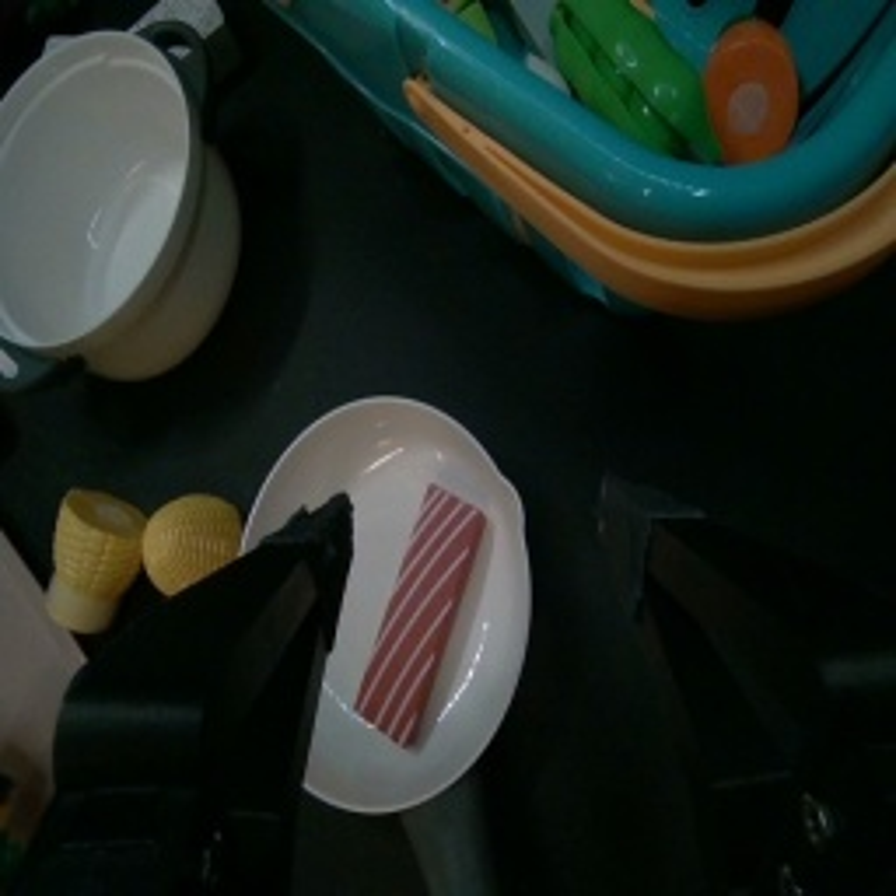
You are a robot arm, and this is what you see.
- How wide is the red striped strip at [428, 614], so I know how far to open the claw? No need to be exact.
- roughly 2 centimeters
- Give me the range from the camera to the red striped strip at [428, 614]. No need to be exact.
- That's 19 centimeters.
